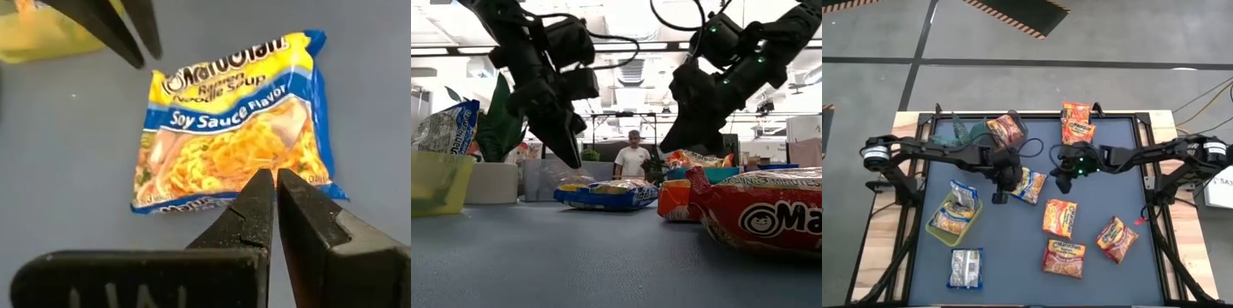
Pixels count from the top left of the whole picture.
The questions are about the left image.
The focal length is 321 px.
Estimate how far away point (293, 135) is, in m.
0.171
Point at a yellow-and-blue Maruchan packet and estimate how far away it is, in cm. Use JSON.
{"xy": [237, 125], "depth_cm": 18.8}
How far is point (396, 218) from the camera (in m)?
0.170
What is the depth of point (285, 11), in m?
0.264
